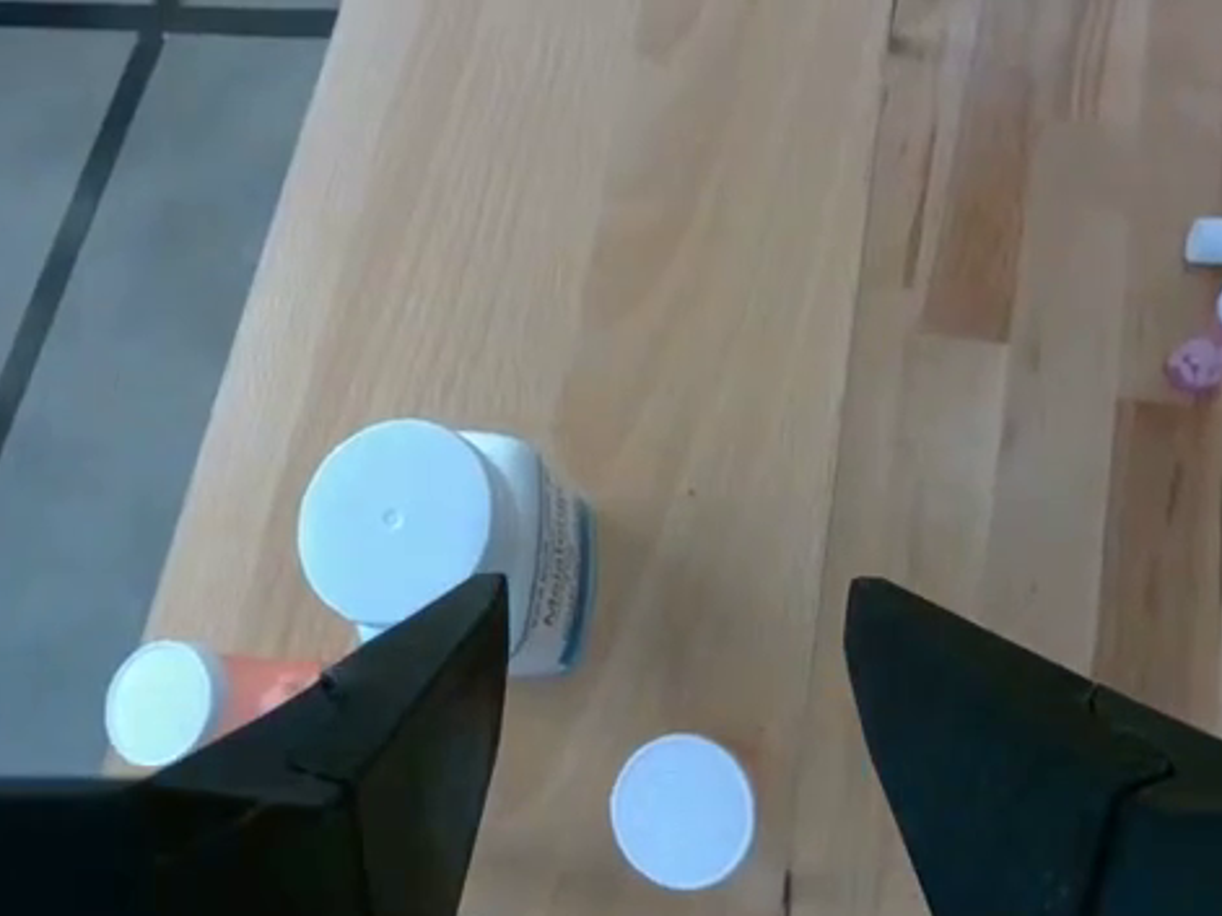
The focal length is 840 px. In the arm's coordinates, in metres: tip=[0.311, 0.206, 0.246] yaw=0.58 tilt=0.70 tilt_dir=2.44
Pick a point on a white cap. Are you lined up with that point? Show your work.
White cap: pixel (683, 803)
Going straight down, the gripper lands at: (762, 679)
Gap right in the image ≈ -0.011 m
Gap up in the image ≈ -0.026 m
Image right, in the arm's axes = (cos(yaw), sin(yaw)) = (cos(0.58), sin(0.58)) = (0.836, 0.548)
Image up, in the arm's axes = (-sin(yaw), cos(yaw)) = (-0.548, 0.836)
Move = gap right × image right + gap up × image up = -0.011 × (0.836, 0.548) + (-0.026) × (-0.548, 0.836) = (0.005, -0.028) m
Goal = tip + move = (0.311, 0.206) + (0.005, -0.028) = (0.316, 0.178) m
Length of the move = √(0.005² + (-0.028)²) = 0.028 m
Lined up (within 0.02 m)? 0.028 ≥ 0.02, so no
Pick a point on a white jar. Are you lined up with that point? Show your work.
White jar: pixel (437, 504)
Going straight down, the gripper lands at: (762, 679)
Gap right in the image ≈ -0.051 m
Gap up in the image ≈ 0.026 m
Image right, in the arm's axes = (cos(yaw), sin(yaw)) = (cos(0.58), sin(0.58)) = (0.836, 0.548)
Image up, in the arm's axes = (-sin(yaw), cos(yaw)) = (-0.548, 0.836)
Move = gap right × image right + gap up × image up = -0.051 × (0.836, 0.548) + 0.026 × (-0.548, 0.836) = (-0.057, -0.006) m
Goal = tip + move = (0.311, 0.206) + (-0.057, -0.006) = (0.254, 0.200) m
Length of the move = √((-0.057)² + (-0.006)²) = 0.057 m
Lined up (within 0.02 m)? 0.057 ≥ 0.02, so no
